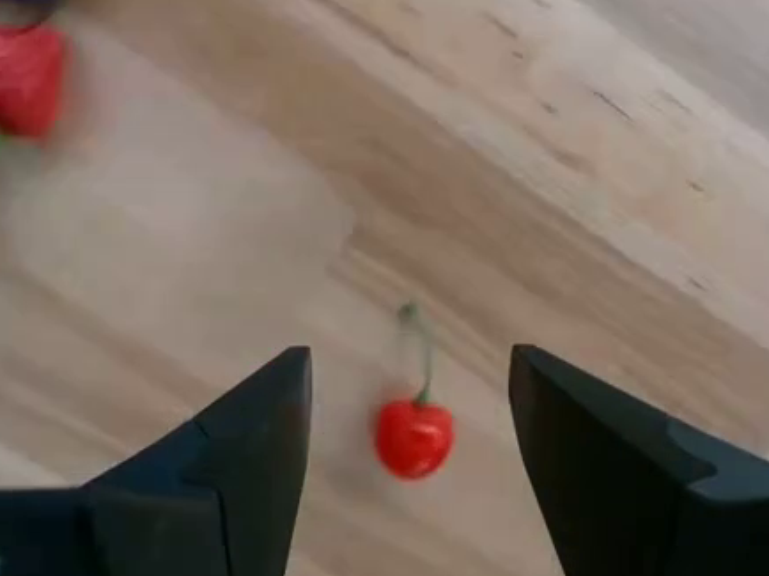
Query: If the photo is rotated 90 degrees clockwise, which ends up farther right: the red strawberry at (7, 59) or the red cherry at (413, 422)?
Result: The red strawberry
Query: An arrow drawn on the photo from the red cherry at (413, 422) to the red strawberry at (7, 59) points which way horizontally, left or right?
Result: Left
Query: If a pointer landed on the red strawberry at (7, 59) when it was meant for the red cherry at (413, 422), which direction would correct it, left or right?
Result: Right
